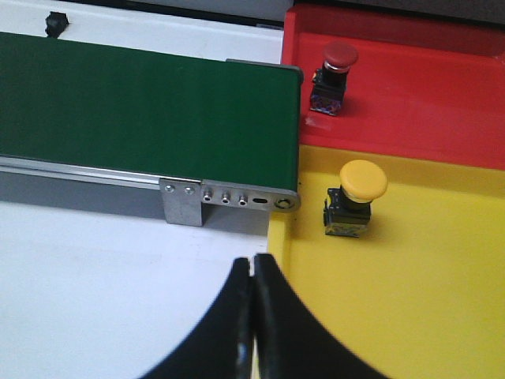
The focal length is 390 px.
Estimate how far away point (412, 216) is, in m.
0.381
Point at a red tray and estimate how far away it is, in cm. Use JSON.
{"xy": [424, 95], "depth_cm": 48.9}
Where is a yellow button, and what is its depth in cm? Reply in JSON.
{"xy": [364, 179], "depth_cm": 30.9}
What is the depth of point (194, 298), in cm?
32.1
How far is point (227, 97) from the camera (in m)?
0.363
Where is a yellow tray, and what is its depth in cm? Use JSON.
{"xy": [409, 292], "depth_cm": 33.5}
